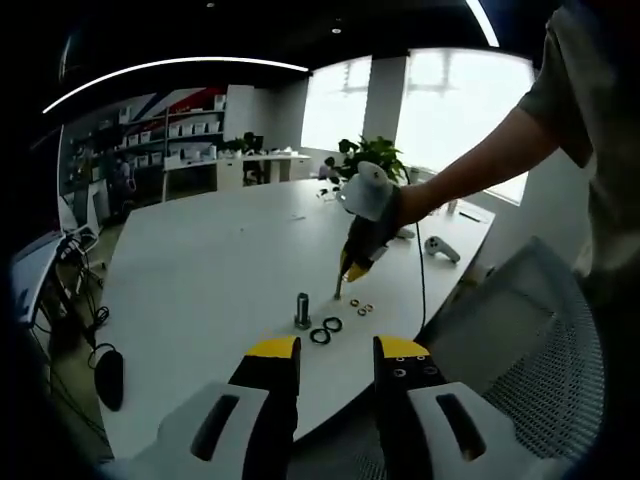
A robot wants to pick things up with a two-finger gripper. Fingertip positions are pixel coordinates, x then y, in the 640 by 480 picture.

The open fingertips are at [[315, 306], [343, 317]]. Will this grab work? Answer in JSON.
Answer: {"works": false, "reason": "misses"}

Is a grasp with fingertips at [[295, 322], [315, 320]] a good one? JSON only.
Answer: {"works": false, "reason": "misses"}

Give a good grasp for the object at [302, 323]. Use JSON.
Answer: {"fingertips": [[289, 304], [316, 316]]}

